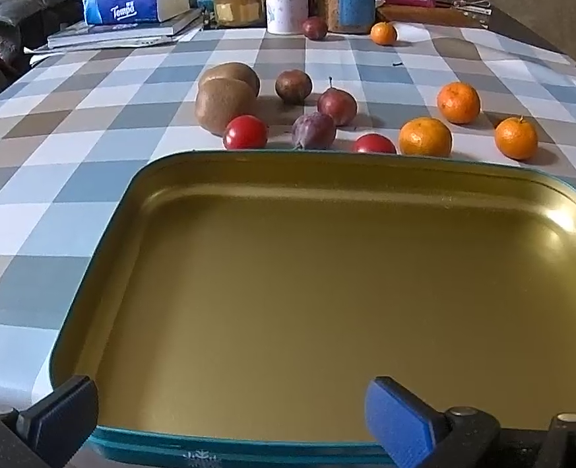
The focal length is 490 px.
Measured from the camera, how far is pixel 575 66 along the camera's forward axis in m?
0.676

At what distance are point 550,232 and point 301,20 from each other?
1.756ft

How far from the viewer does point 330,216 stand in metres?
0.328

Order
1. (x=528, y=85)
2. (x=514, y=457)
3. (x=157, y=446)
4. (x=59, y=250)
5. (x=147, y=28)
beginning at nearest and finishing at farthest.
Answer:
(x=514, y=457) → (x=157, y=446) → (x=59, y=250) → (x=528, y=85) → (x=147, y=28)

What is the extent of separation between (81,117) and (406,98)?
0.350m

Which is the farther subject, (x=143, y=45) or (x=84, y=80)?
(x=143, y=45)

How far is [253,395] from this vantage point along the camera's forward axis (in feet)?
0.725

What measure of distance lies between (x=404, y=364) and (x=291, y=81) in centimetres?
32.8

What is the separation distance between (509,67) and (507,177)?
15.49 inches

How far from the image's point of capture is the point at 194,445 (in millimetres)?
168

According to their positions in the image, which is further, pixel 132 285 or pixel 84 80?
pixel 84 80

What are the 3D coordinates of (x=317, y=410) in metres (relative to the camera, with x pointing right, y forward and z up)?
(0.015, 0.215, -0.080)

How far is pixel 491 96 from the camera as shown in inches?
20.91

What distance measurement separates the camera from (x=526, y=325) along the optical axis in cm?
25.4

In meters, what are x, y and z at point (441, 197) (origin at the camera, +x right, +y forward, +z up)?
(0.110, 0.340, 0.027)

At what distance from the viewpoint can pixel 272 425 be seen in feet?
0.684

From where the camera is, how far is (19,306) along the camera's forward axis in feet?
0.865

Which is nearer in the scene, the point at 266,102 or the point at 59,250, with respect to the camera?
the point at 59,250

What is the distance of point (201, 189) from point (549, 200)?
253mm

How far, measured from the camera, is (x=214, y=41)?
2.285 ft

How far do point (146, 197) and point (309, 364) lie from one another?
6.48 inches

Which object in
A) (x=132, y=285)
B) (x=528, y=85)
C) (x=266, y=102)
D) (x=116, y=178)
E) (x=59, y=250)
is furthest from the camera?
(x=528, y=85)

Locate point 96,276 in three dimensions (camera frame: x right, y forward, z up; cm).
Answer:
(-10.0, 24.4, -2.1)
